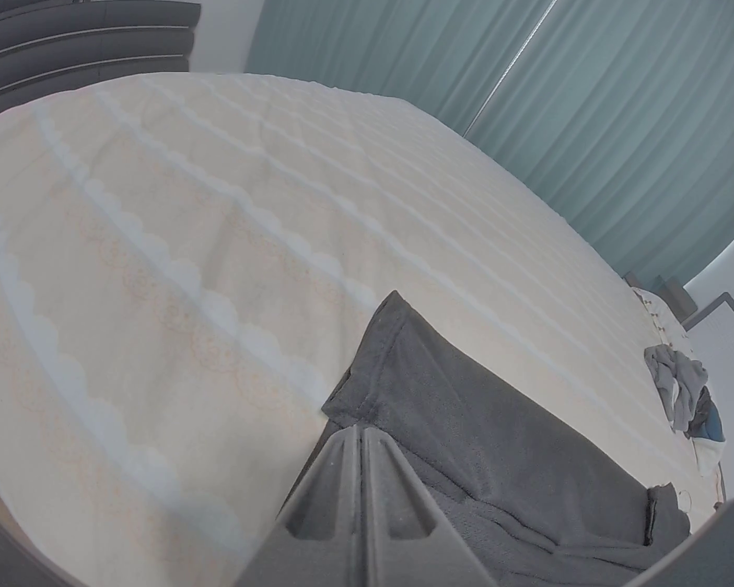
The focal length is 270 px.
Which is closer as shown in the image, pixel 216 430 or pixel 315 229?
pixel 216 430

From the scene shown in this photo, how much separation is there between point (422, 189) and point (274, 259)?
0.868 ft

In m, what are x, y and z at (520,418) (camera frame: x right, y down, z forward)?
(0.107, 0.087, 0.164)

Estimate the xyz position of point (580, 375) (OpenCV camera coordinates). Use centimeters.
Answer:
(25.0, 9.5, 26.1)

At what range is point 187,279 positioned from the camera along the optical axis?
0.426 ft

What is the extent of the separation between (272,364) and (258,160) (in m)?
0.20

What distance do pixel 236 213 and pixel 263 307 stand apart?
79mm

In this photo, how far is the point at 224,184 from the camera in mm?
189

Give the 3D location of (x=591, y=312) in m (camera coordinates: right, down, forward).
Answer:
(0.419, 0.033, 0.417)

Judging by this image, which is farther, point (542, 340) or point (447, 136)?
point (447, 136)

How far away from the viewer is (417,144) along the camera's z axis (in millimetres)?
547

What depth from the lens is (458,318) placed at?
0.707 feet

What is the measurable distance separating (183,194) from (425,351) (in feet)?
0.65

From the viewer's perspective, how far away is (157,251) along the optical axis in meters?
0.13

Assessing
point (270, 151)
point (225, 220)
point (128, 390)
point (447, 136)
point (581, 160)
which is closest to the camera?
point (128, 390)

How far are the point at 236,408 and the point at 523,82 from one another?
65.38 inches

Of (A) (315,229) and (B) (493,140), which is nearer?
(A) (315,229)

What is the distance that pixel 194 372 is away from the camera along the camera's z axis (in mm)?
106

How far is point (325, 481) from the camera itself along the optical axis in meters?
0.06

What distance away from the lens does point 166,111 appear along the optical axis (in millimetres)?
217

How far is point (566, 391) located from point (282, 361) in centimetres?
27.2

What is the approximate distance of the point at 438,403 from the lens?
143mm

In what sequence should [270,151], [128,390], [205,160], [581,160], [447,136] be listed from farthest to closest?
[581,160] → [447,136] → [270,151] → [205,160] → [128,390]
